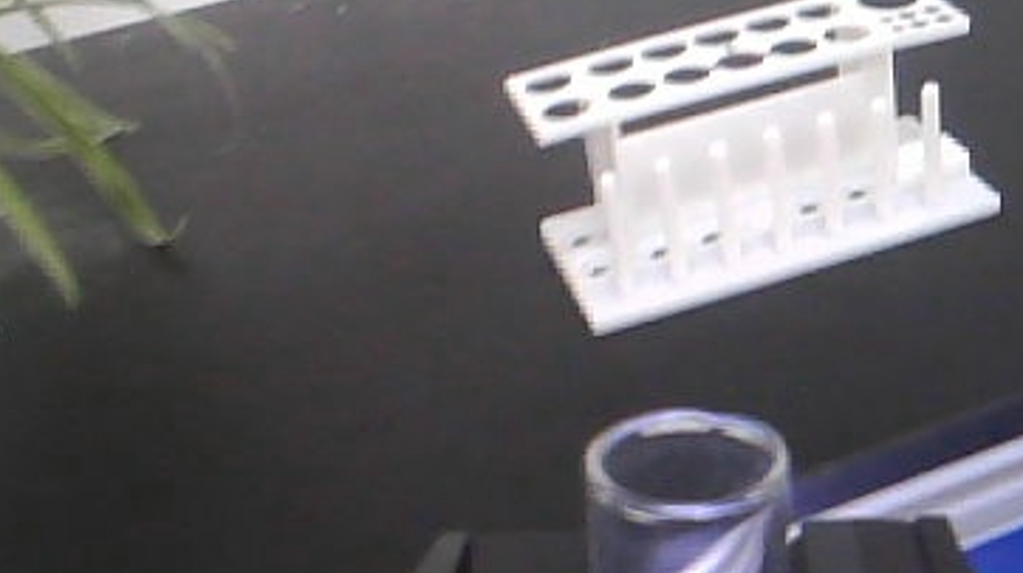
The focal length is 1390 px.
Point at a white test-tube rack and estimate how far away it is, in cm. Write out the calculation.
Location: (733, 198)
Edges: (725, 18), (795, 274)
Apparent size = √((795 - 725)² + (274 - 18)²) = 265 px
True size ≈ 13.3 cm
Depth = focal length × true size / apparent size = 1390 × 13.3 / 265 = 69.8 cm
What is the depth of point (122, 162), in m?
0.875
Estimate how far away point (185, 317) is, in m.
0.710
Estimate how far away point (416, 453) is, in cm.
59.5
